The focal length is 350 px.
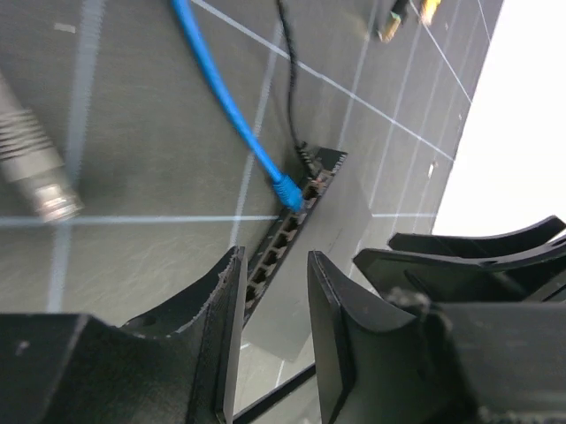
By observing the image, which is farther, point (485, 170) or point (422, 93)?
point (485, 170)

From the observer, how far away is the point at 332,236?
28.8 centimetres

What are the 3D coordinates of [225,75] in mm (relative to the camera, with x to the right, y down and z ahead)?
(-32, -75, 188)

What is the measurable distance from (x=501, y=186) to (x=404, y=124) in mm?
376

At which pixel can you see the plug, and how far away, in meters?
[286, 189], 0.242 meters

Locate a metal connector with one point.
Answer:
(34, 168)

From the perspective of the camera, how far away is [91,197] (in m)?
0.15

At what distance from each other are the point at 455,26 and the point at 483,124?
288 millimetres

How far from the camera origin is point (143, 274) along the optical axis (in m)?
0.18

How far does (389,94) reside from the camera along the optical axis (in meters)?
0.35

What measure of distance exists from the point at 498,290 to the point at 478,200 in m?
0.57

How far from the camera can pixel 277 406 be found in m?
0.35

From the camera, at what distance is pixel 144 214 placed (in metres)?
0.17

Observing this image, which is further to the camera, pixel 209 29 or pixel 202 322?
pixel 209 29

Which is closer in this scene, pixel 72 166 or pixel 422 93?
pixel 72 166

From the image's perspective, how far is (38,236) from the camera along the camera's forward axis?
0.14 meters

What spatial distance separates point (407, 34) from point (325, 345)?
0.35 m

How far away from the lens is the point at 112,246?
16.5cm

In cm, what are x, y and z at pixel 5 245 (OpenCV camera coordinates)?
(-10.6, 1.2, 13.1)
